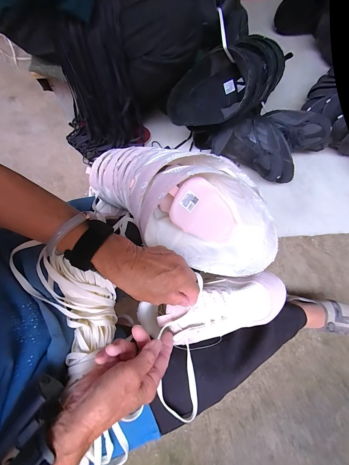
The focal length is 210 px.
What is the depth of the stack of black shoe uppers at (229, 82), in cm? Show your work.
Opposite edges: (173, 124), (290, 52)
Actual size ~ 36.3 cm
Apparent size = sqrt((290 - 173)**2 + (124 - 52)**2) = 137 px
Depth = focal length * actual size / apparent size = 210 * 36.3 / 137 = 55.6 cm
